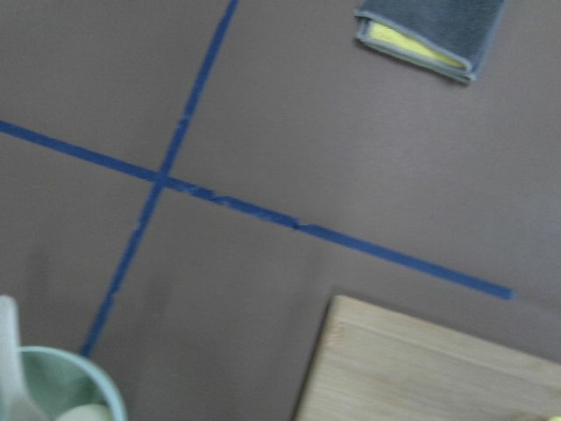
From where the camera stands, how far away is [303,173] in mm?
363

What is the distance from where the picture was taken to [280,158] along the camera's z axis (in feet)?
1.197

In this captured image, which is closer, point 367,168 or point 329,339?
point 329,339

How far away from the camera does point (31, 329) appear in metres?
0.329

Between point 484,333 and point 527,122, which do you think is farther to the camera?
point 527,122

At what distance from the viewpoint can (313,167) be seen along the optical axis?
1.195ft

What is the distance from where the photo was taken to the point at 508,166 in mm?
372

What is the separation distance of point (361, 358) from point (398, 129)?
204 mm

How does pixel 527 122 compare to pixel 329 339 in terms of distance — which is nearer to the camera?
pixel 329 339

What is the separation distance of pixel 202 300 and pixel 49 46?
10.84 inches

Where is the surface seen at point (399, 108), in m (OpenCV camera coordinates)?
(0.110, -0.094, 0.378)

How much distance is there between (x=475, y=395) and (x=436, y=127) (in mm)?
230

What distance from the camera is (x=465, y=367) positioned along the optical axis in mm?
322

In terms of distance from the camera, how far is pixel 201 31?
38.5cm

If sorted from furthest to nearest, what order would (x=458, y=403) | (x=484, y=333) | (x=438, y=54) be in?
(x=438, y=54), (x=484, y=333), (x=458, y=403)

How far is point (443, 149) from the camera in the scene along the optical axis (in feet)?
1.222

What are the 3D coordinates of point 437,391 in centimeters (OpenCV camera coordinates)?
(12.2, 14.3, 31.7)

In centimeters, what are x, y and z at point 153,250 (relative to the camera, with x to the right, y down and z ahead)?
(-10.9, 3.5, 34.5)

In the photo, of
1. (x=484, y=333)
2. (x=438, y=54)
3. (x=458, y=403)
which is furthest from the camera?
(x=438, y=54)

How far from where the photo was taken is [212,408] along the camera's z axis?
32.4cm

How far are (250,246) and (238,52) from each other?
0.185m

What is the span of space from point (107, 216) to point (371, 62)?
0.279 m

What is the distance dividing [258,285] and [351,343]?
0.088m
